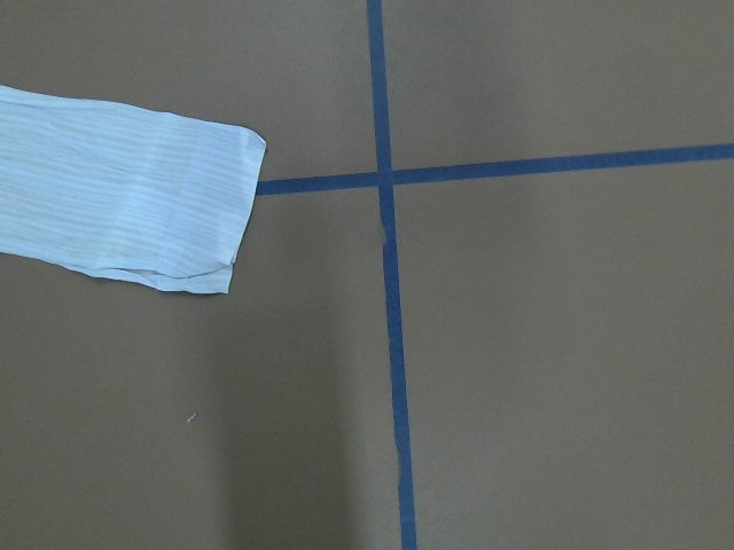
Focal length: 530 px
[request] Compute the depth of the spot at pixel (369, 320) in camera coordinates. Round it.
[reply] 35 centimeters.
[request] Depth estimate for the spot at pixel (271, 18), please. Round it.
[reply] 37 centimeters.
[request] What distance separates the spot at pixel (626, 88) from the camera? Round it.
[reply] 35 centimeters.
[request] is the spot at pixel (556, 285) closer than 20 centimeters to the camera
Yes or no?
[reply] No.
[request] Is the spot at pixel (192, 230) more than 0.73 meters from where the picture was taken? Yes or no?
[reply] No.
